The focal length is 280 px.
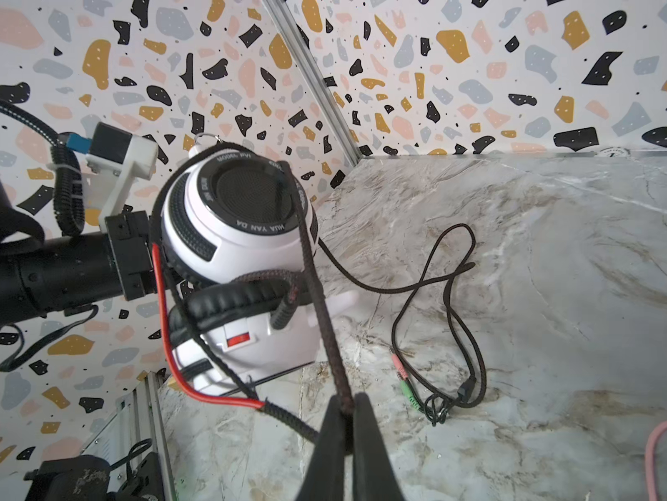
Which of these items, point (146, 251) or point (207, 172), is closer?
point (207, 172)

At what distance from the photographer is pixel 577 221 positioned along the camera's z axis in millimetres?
340

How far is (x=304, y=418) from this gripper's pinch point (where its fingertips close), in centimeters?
32.5

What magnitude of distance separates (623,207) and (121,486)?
80.6 centimetres

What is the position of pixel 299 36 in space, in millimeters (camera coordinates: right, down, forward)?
(-78, -473, 663)

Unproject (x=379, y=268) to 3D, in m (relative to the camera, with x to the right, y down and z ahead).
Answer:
(0.080, 0.028, 0.478)

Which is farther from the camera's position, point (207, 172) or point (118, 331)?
point (118, 331)

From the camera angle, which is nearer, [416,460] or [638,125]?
[416,460]

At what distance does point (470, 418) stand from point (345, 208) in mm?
472

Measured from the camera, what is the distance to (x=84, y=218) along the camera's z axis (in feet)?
0.836

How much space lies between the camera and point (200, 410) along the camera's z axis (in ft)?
1.620

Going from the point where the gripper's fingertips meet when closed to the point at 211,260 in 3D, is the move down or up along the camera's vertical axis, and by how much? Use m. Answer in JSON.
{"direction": "up", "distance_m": 0.044}

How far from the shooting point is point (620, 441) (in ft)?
0.691

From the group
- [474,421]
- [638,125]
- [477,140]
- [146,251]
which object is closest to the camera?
[146,251]

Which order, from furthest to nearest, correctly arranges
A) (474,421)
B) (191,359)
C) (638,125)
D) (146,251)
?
(638,125) > (474,421) > (146,251) > (191,359)

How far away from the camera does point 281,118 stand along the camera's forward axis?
0.709 metres

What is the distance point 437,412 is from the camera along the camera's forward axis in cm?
29.3

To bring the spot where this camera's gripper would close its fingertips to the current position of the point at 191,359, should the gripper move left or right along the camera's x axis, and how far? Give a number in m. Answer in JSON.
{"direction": "left", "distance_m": 0.078}

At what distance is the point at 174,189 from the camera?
0.573 ft

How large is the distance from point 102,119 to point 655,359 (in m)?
0.827

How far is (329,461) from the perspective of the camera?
67mm

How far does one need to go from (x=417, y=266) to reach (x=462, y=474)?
9.78 inches

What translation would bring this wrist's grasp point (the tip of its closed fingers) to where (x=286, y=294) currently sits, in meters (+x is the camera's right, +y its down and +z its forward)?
(-0.030, -0.027, 0.064)

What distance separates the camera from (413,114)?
604 mm

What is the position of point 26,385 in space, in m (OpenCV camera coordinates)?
(-0.561, 0.230, 0.550)

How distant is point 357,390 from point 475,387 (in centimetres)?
14.2

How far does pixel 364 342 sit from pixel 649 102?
477 millimetres
